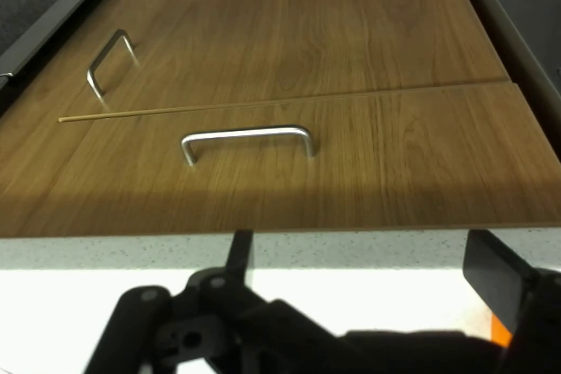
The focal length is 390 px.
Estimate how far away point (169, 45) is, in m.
0.51
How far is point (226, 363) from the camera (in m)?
0.11
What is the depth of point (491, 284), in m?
0.14
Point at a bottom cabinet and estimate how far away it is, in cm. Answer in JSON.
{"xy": [337, 48], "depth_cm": 42.9}
